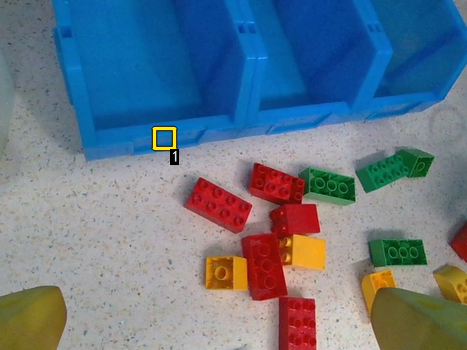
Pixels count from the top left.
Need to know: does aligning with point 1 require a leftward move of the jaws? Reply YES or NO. YES.
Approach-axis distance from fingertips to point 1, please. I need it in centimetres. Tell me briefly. Looks like 21.1 cm.
